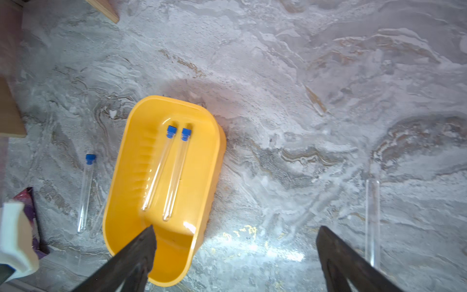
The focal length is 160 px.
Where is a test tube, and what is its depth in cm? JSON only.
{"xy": [171, 129], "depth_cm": 29.9}
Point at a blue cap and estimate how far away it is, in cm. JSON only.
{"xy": [185, 132], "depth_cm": 29.1}
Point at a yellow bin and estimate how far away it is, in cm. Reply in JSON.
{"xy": [158, 113], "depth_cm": 29.3}
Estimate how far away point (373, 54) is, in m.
0.233
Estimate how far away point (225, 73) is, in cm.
29.3
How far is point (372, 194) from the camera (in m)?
0.220
